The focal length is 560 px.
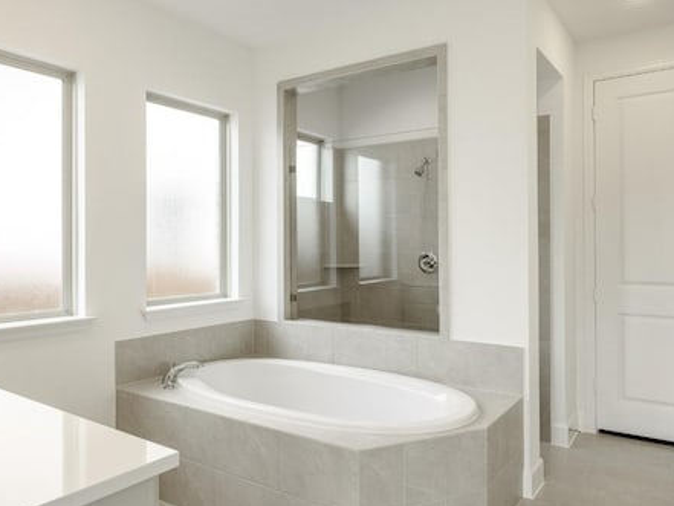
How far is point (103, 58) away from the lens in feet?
8.82

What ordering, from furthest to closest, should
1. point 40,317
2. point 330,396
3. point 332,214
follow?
point 332,214 > point 330,396 > point 40,317

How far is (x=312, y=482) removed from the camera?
2.10 m

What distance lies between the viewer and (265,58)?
3.57 meters

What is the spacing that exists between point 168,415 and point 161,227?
3.53 feet

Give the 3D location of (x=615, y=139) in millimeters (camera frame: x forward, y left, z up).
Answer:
(3473, -1720, 701)

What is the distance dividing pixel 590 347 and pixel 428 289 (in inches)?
48.3

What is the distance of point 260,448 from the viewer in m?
2.26

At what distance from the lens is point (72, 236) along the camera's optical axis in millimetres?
2646

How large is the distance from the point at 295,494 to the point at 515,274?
140 cm

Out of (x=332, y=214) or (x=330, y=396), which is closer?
(x=330, y=396)

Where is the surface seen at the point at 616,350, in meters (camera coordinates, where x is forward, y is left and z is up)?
(3.51, -1.74, -0.61)

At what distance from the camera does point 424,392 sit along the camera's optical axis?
2709mm

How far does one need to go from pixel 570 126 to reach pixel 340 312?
187 cm

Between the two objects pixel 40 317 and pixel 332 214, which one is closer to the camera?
pixel 40 317

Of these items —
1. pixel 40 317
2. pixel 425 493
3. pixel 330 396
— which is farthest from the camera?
pixel 330 396

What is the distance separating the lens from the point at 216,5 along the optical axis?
116 inches

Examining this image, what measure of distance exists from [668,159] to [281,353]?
2.59m

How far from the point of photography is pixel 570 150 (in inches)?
139

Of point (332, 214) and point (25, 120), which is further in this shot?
point (332, 214)

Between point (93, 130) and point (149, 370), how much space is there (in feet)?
4.13

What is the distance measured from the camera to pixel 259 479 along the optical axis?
7.42 feet

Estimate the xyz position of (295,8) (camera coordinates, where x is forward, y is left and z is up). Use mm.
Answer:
(3004, 225, 1330)
